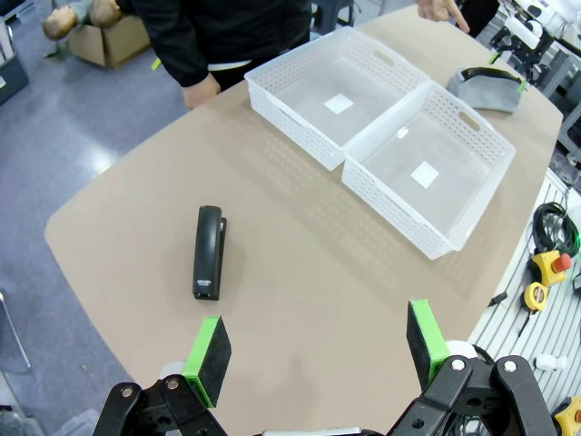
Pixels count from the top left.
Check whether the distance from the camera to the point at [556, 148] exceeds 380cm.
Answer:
no
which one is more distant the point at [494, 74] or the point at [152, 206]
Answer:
point at [494, 74]
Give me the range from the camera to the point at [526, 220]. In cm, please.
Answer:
53.5
